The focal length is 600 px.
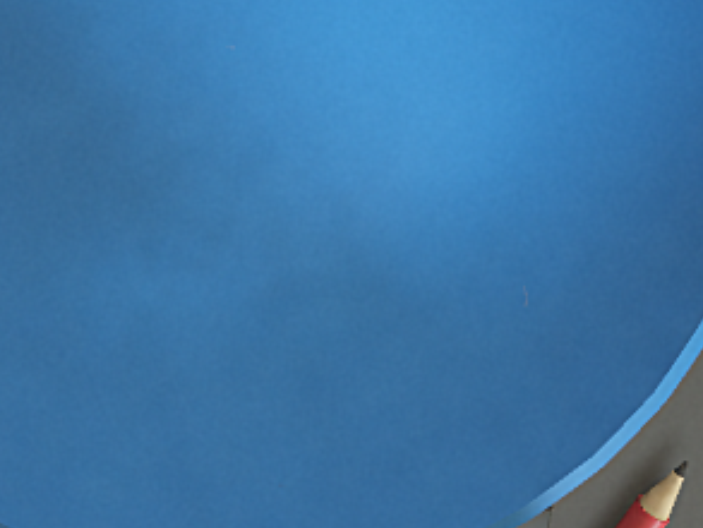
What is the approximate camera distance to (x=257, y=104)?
0.08m

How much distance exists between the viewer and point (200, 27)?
0.257 ft

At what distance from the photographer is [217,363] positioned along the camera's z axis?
92 millimetres

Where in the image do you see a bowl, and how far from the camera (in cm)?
[253,116], 8.3 cm

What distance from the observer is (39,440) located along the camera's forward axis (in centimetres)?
8.1

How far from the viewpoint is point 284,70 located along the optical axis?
0.08m

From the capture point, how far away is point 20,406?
0.08 meters
